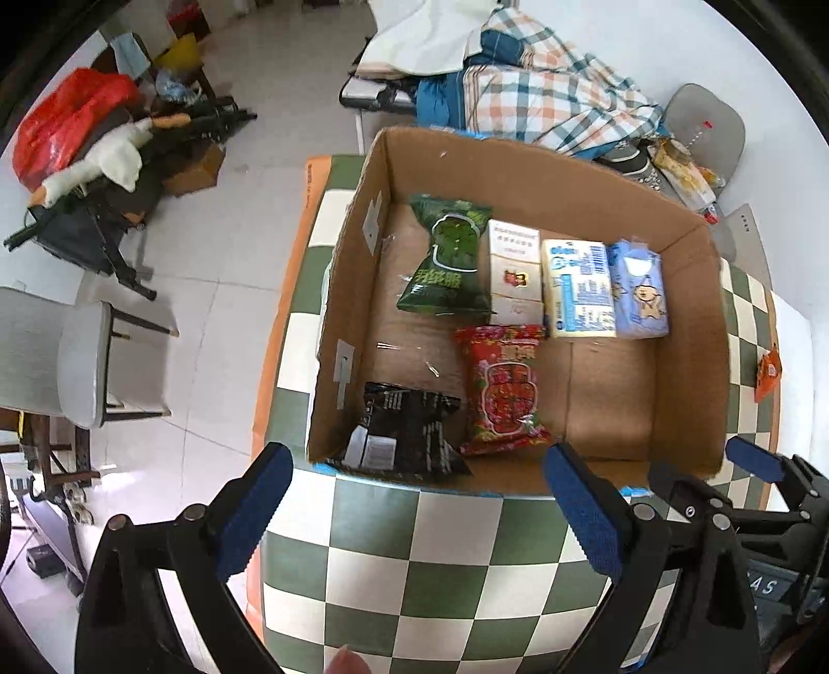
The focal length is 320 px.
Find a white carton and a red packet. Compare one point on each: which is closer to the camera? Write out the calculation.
White carton: pixel (514, 270), depth ~ 29.5 cm
Red packet: pixel (501, 389), depth ~ 25.9 cm
Compare the depths: 25.9 < 29.5
Answer: red packet
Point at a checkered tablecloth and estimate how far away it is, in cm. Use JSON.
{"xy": [415, 571], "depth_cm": 26.5}
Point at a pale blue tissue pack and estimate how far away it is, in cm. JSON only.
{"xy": [639, 291], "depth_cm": 27.8}
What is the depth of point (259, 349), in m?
1.042
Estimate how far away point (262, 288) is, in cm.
107.7
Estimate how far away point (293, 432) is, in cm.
28.2
